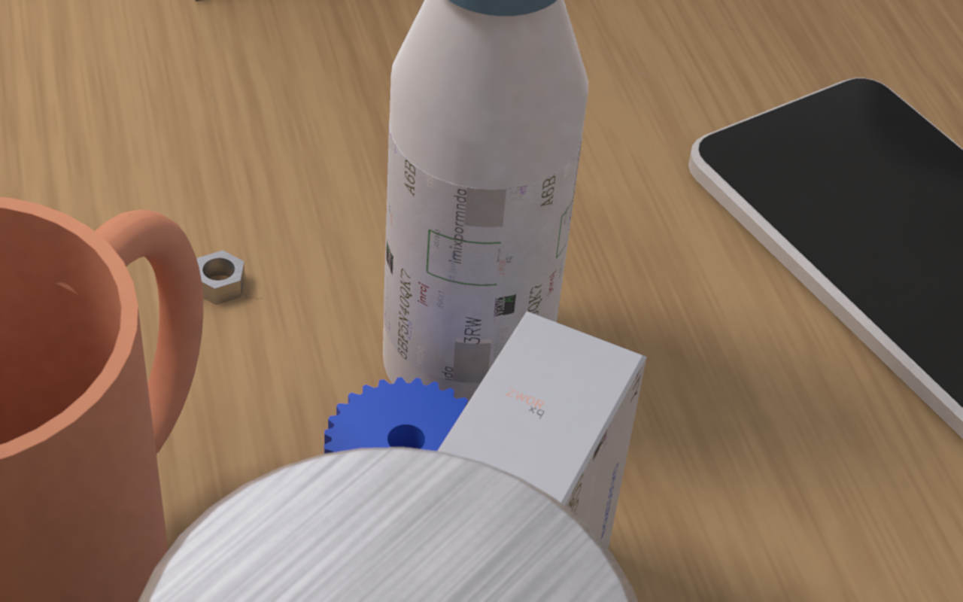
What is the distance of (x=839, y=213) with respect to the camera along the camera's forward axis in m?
0.486

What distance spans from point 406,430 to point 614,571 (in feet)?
0.613

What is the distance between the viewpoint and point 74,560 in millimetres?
311

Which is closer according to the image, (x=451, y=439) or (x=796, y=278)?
(x=451, y=439)

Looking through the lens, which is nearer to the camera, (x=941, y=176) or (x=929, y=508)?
(x=929, y=508)

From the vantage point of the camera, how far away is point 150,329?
17.67 inches

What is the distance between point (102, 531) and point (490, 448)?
7.8 centimetres

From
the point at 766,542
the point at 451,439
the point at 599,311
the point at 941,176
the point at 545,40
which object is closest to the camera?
the point at 451,439

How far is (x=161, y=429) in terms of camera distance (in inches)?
15.27

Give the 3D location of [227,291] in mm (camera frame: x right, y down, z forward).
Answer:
(-69, -3, 455)

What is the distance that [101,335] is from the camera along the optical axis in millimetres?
336

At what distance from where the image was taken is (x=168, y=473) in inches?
16.37

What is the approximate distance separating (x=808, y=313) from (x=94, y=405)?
0.784 feet

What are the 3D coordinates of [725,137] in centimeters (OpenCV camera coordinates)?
(7.4, -5.0, 50.7)

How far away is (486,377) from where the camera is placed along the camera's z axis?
1.148ft

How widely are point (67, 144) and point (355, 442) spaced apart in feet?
0.526

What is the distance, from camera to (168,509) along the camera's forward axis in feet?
1.339
